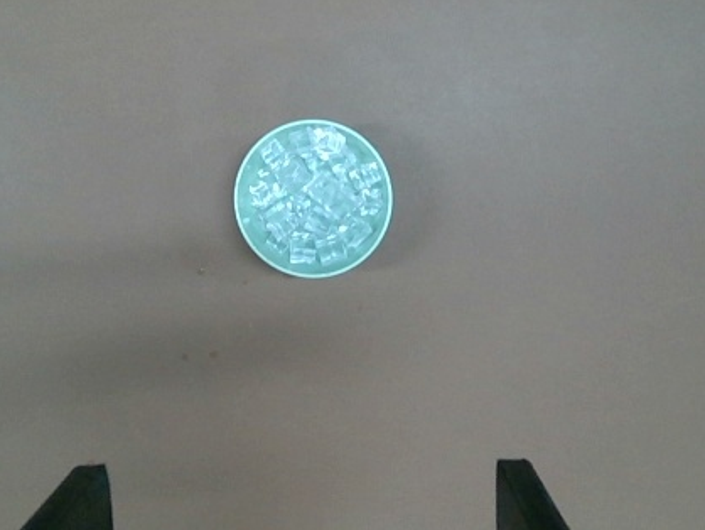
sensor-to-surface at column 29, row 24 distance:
57.7 cm
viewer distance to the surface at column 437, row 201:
60.4 cm
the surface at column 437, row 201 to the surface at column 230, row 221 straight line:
19.4 cm
